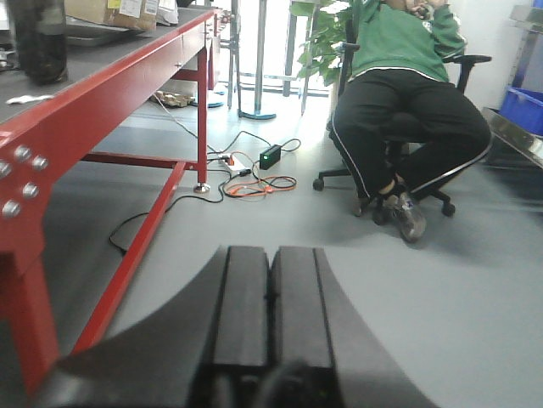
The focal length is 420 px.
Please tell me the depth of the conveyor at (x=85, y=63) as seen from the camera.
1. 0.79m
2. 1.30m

1.

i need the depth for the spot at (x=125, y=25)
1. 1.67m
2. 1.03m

2.

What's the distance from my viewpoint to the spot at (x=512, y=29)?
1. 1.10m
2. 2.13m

2.

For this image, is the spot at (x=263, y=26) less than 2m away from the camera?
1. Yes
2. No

2.

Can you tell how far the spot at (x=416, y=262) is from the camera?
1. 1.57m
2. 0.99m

1.

